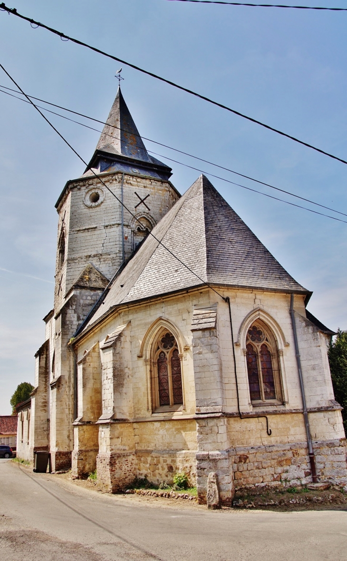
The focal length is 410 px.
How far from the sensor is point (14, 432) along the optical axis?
4238cm

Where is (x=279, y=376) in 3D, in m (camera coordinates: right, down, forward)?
(2.79, 2.52, 10.91)

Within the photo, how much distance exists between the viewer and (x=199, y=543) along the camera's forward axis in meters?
6.24

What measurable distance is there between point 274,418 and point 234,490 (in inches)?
79.5

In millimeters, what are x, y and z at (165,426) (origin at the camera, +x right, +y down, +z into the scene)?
(-201, 3756, 10609)

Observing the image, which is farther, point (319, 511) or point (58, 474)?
point (58, 474)

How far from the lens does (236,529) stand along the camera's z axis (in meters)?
6.88

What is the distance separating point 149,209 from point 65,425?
35.2ft

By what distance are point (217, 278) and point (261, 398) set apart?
3.28 m

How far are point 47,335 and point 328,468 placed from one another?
17.5 metres

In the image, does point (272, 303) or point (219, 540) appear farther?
point (272, 303)

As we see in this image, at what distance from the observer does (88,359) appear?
46.7ft

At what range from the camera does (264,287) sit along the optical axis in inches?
435

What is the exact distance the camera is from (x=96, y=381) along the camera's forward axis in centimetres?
1416

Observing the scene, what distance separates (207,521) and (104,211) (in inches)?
615

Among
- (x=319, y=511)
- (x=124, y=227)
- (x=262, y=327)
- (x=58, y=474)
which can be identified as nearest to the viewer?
(x=319, y=511)

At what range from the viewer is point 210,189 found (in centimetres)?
1412

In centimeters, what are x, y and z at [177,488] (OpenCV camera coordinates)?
(9, 497, 988)

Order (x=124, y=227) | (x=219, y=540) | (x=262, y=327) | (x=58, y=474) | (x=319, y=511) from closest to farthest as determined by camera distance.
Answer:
(x=219, y=540), (x=319, y=511), (x=262, y=327), (x=58, y=474), (x=124, y=227)

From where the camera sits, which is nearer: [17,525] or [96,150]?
[17,525]

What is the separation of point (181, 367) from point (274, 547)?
5141 millimetres

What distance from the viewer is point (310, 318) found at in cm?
1341

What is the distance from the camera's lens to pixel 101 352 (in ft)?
41.2
